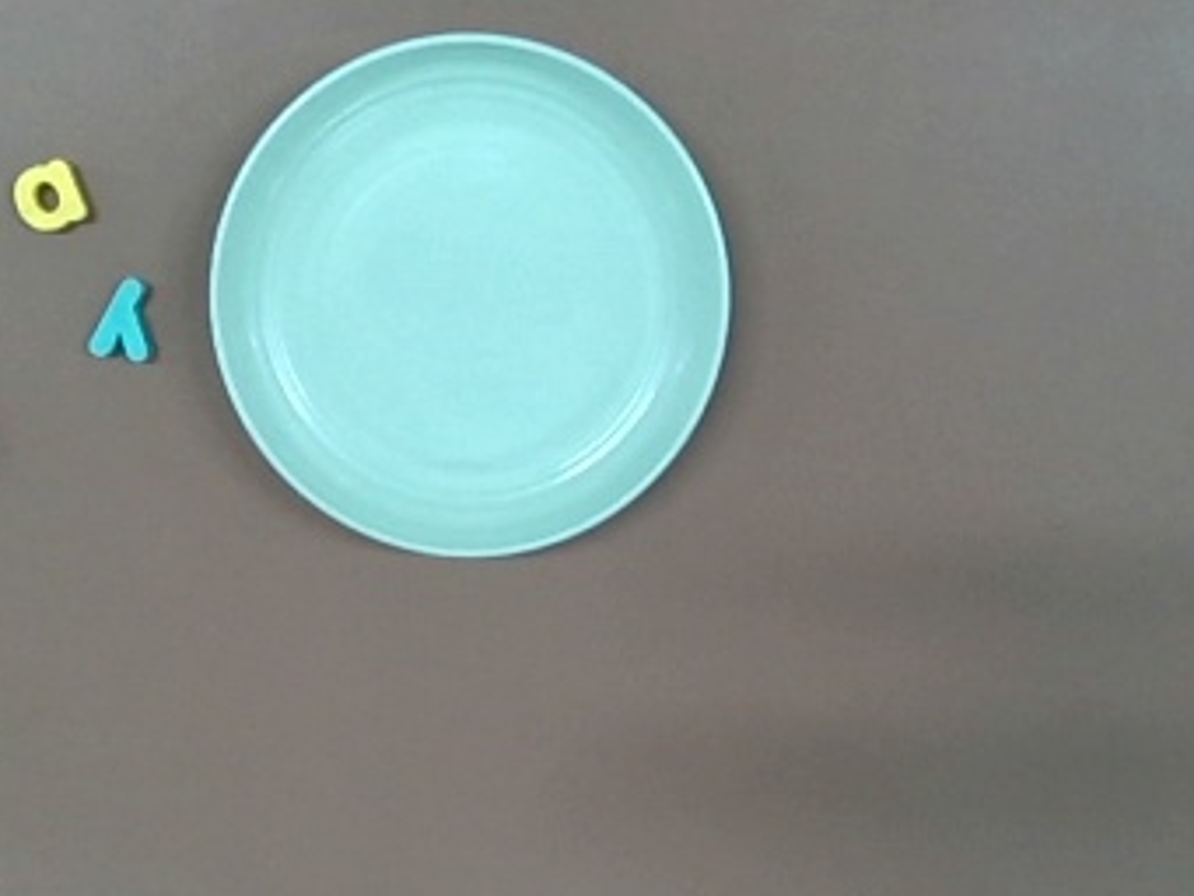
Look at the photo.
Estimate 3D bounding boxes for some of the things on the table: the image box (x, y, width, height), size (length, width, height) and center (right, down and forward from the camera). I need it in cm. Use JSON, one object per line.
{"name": "turquoise plate", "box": [210, 35, 518, 521], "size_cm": [19.6, 19.3, 1.8], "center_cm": [-5.0, -5.6, 53.7]}

